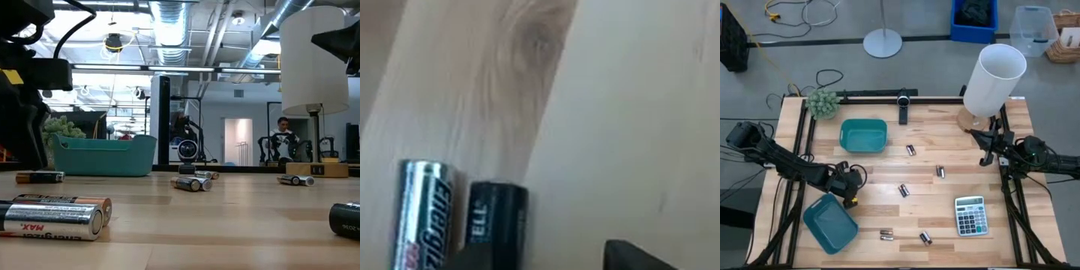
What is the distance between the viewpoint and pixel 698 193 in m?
0.130

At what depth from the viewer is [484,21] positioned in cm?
13.5

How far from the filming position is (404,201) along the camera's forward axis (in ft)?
0.393

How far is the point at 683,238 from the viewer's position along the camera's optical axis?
12.8 cm

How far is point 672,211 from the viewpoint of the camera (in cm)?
12.9

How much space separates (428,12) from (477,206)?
0.172 feet

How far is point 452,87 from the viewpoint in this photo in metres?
0.132

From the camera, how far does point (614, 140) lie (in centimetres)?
13.1

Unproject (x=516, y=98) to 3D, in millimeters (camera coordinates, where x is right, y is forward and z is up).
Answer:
(-6, 132, 9)

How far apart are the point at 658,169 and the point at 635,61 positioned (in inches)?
1.08

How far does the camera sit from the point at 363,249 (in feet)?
0.409

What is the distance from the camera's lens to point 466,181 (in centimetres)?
12.8

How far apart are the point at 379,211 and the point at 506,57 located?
0.050 m

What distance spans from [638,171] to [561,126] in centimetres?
2.2

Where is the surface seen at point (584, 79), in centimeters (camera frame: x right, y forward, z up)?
(1.1, 13.3, 1.4)

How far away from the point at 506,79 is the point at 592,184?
0.111 feet

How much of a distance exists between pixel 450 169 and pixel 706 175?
6.2cm

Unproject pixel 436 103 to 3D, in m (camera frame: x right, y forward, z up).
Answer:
(-0.026, 0.131, 0.008)
